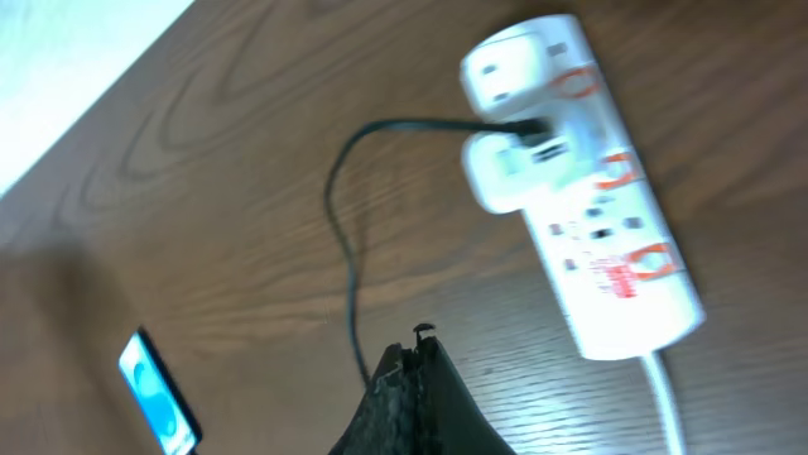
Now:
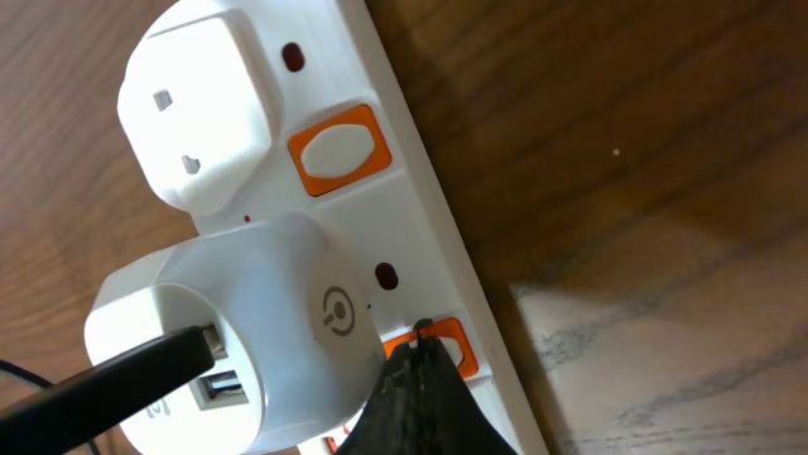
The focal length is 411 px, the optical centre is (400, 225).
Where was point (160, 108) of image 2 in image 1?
[486, 73]
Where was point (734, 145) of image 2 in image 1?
[742, 76]
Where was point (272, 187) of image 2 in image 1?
[541, 101]
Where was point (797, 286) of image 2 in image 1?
[774, 130]
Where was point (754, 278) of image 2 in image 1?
[756, 129]
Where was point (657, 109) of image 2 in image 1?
[708, 65]
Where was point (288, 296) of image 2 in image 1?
[579, 116]
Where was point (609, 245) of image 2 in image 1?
[691, 124]
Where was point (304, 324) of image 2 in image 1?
[586, 125]
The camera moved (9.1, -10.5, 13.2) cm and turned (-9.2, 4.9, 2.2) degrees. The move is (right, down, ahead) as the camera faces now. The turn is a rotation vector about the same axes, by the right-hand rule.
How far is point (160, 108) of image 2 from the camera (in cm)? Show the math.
In image 1: (486, 73)
Lens distortion: small
Without the rotation = (486, 73) rotated by (9.2, -4.9, -2.2) degrees = (447, -7)
Shift in x = 447 - 160 = 287 px
Pixels from centre = 447 - 400 = 47 px
Depth = (focal length * move right - pixels from centre * move ahead) / shift = (411 * 9.1 - 47 * 13.2) / 287 = (3740.1 - 620.4) / 287 = 3119.7 / 287 = 10.9 cm
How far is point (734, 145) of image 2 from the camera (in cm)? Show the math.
In image 1: (742, 76)
Lens distortion: small
Without the rotation = (742, 76) rotated by (9.2, -4.9, -2.2) degrees = (702, -4)
Shift in y = -4 - 145 = -149 px
Pixels from centre = -4 - 225 = -229 px
Depth = (focal length * move down - pixels from centre * move ahead) / shift = (411 * (-10.5) - (-229) * 13.2) / (-149) = (-4315.5 - (-3022.8)) / (-149) = -1292.7 / (-149) = 8.7 cm
